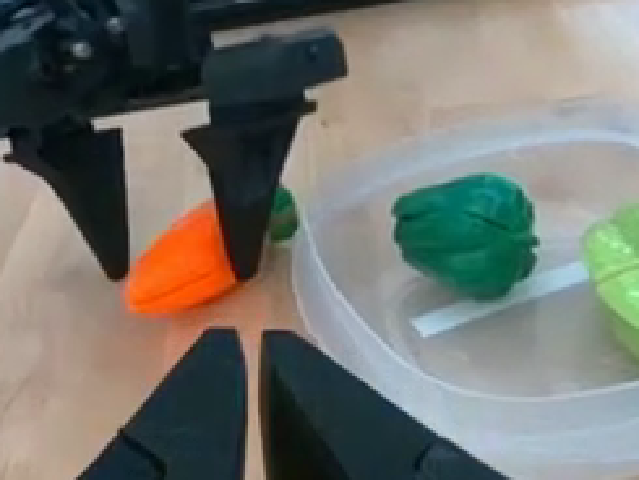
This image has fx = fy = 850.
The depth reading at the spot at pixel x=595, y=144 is 45.7 centimetres.
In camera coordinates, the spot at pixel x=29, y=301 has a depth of 40.2 centimetres.
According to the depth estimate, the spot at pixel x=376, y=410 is 8.4 centimetres from the camera.
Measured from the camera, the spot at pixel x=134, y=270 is 37.1 centimetres away.
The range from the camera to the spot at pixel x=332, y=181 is 43.5 centimetres.
